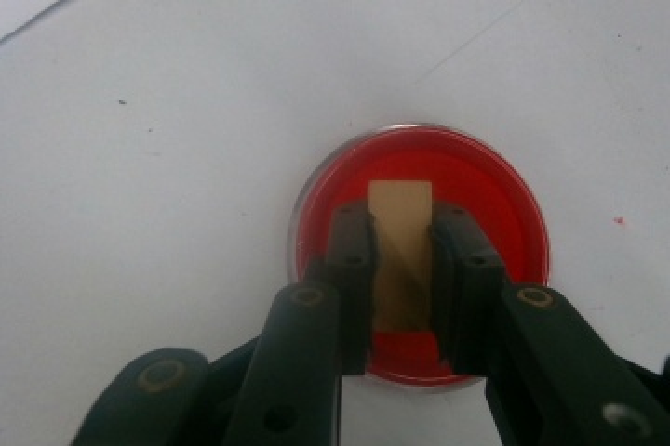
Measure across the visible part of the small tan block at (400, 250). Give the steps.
Physical size ≈ 3.6 cm
Edge pixels: (400, 181), (400, 331)
Apparent size = 331 - 181 = 150 px
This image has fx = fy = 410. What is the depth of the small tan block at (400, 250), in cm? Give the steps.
Depth = focal length · physical size / apparent size = 410 · 3.6 / 150 = 9.8 cm
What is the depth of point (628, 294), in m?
0.140
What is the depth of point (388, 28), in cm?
14.2
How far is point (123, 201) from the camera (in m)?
0.122
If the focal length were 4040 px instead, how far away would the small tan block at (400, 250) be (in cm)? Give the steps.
Depth = focal length · physical size / apparent size = 4040 · 3.6 / 150 = 97.0 cm
